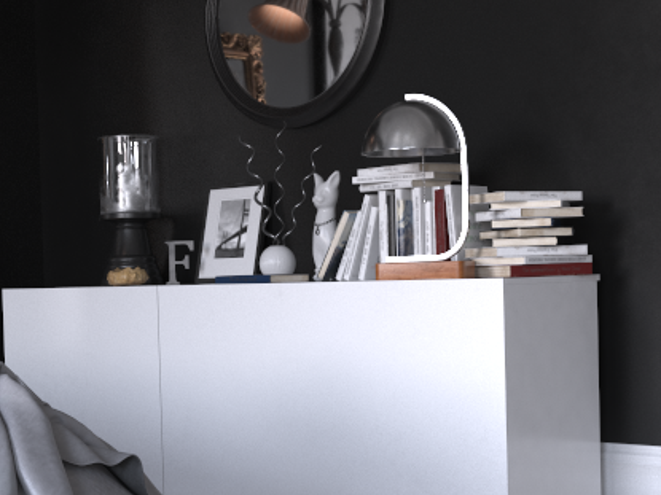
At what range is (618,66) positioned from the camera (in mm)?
4710

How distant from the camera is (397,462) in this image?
446cm

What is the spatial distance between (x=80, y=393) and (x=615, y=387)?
204 centimetres

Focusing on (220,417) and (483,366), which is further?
(220,417)

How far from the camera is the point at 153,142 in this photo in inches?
232

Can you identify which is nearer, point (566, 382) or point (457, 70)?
point (566, 382)

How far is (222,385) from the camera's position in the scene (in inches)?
194

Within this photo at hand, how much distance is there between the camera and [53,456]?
3040 millimetres

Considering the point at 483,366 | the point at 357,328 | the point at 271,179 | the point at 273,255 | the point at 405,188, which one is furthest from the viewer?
the point at 271,179

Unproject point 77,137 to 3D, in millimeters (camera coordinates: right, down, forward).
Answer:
(-1156, -502, 6412)

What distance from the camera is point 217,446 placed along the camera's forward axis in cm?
495

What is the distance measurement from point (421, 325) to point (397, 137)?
1.92 feet

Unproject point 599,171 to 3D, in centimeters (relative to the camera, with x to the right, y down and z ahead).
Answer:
(88, -25, 475)

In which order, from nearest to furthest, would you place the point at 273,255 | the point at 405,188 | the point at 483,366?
the point at 483,366 → the point at 405,188 → the point at 273,255

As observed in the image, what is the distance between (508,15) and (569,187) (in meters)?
0.64

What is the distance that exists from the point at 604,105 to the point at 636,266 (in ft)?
1.76

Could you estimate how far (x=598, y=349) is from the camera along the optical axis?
4.63 metres

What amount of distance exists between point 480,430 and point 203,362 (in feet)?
3.84

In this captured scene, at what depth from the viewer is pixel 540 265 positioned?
14.7ft

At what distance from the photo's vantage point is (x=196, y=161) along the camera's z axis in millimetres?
5928

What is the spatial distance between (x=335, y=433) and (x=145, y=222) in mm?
1678

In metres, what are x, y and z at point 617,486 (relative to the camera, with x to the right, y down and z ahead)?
(0.94, 0.78, 4.68)

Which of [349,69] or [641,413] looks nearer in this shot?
[641,413]
